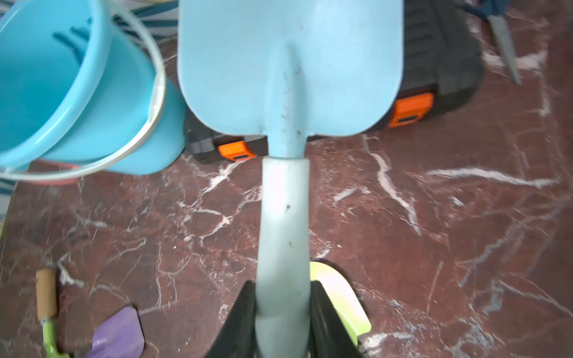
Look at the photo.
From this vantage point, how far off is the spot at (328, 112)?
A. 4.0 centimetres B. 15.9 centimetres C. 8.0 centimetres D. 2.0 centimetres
C. 8.0 centimetres
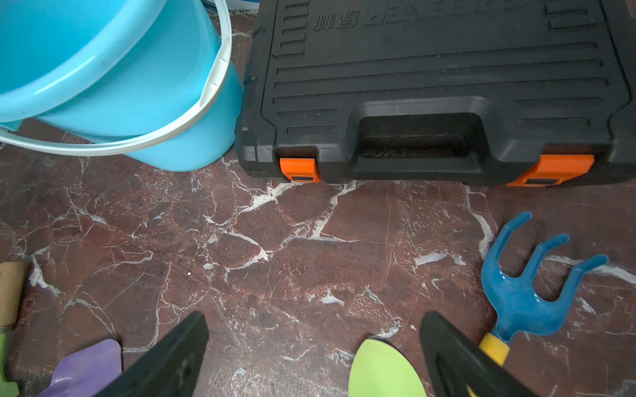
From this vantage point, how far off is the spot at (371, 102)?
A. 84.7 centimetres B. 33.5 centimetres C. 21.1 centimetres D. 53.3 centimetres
C. 21.1 centimetres
